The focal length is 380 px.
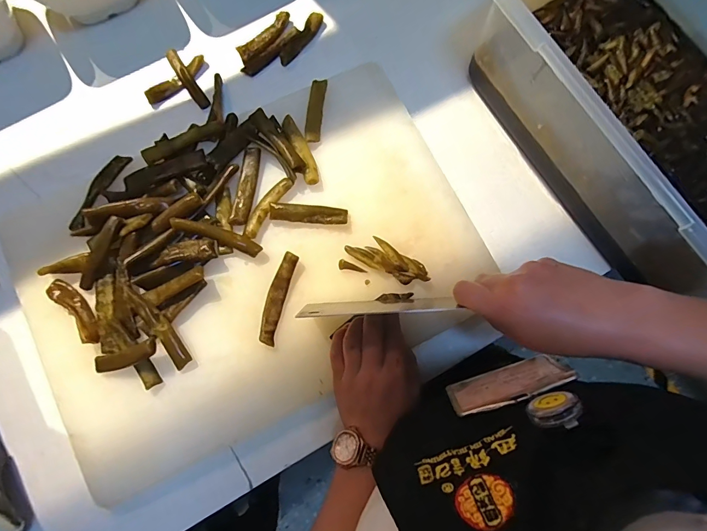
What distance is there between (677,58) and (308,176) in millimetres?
472

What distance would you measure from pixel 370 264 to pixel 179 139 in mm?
250

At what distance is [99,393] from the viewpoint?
370 mm

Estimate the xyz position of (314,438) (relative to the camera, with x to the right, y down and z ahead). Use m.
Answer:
(-0.040, 0.179, 0.389)

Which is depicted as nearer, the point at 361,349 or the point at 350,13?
the point at 361,349

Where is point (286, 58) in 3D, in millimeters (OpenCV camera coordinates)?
(-84, -259, 472)

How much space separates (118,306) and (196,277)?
3.45 inches

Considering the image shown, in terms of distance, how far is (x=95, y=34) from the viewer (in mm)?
475

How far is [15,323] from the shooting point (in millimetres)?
411

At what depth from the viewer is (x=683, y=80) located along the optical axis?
0.45m

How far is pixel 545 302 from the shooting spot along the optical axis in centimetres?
28.5

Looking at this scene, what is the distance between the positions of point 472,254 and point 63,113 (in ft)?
1.70

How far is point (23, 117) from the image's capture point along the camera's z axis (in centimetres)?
45.5

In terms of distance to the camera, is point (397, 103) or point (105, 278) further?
point (397, 103)

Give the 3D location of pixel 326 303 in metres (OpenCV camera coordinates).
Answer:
(-0.028, 0.040, 0.397)

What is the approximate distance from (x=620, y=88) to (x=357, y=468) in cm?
50.9

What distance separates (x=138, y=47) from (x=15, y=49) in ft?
0.48

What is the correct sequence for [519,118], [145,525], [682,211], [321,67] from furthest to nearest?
1. [321,67]
2. [519,118]
3. [145,525]
4. [682,211]

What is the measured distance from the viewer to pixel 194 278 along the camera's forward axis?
0.38 meters

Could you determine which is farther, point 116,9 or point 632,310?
point 116,9

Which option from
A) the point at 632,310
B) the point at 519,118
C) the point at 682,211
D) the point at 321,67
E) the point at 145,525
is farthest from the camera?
the point at 321,67

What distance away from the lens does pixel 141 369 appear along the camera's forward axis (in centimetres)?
37.2

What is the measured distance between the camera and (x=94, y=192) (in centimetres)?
40.6
